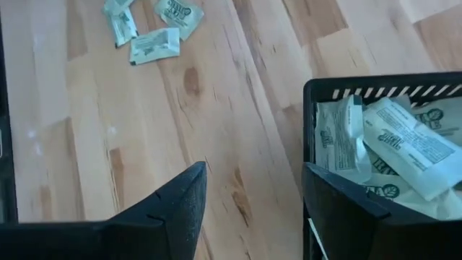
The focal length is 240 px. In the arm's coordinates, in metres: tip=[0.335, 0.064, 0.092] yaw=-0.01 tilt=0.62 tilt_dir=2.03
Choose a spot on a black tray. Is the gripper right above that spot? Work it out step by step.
Black tray: pixel (310, 123)
Where the gripper would land: (283, 172)
Error right in the picture ≈ 0.025 m
Error up in the picture ≈ 0.031 m
Picture right, in the arm's axes = (cos(yaw), sin(yaw)) = (cos(-0.01), sin(-0.01)) = (1.000, -0.010)
Picture up, in the arm's axes = (-sin(yaw), cos(yaw)) = (0.010, 1.000)
Move = error right × picture right + error up × picture up = 0.025 × (1.000, -0.010) + 0.031 × (0.010, 1.000) = (0.025, 0.031) m
Goal = tip + move = (0.335, 0.064) + (0.025, 0.031) = (0.360, 0.095) m
Length of the move = √(0.025² + 0.031²) = 0.040 m
Lined up (within 0.02 m)? 0.040 ≥ 0.02, so no
